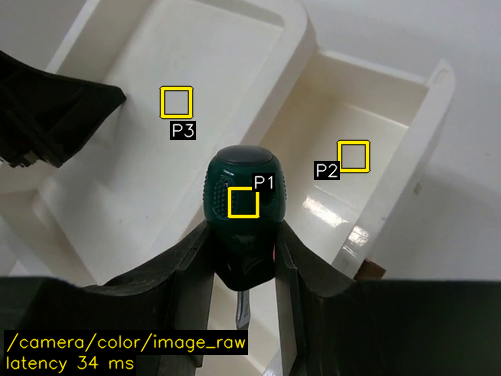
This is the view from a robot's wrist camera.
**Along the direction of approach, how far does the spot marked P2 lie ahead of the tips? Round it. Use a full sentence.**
In the gripper's forward direction, the gap from the tips to the spot marked P2 measures 0.10 m.

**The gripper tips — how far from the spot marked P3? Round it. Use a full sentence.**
Distance from the claw tips to the spot marked P3 is estimated at 0.14 m.

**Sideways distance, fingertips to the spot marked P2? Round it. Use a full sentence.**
I need to move sideways to line up with the spot marked P2, and the move is 0.08 m to the right.

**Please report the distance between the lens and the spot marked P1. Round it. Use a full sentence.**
In this image, the depth of the spot marked P1 is roughly 0.12 m.

